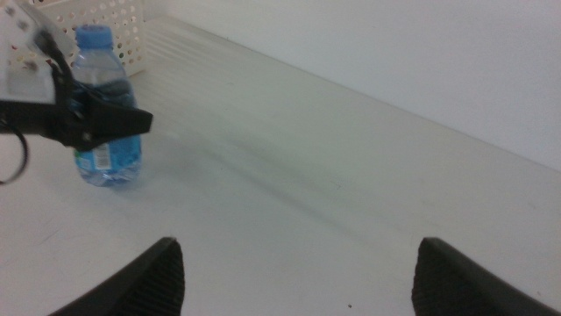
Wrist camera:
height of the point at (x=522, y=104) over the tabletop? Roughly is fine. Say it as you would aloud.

Seven centimetres.

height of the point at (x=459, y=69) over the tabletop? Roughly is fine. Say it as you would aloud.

Nine centimetres.

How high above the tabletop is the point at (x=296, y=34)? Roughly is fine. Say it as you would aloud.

Five centimetres.

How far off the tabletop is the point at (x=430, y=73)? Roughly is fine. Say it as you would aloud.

Seven centimetres.

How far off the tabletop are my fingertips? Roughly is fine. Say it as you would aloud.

Twenty-four centimetres.

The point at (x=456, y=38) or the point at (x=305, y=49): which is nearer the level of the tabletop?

The point at (x=305, y=49).

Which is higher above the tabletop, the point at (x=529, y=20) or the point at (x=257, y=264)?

The point at (x=529, y=20).

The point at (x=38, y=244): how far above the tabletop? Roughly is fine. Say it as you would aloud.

Zero centimetres.

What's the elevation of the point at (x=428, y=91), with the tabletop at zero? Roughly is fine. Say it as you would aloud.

Four centimetres.

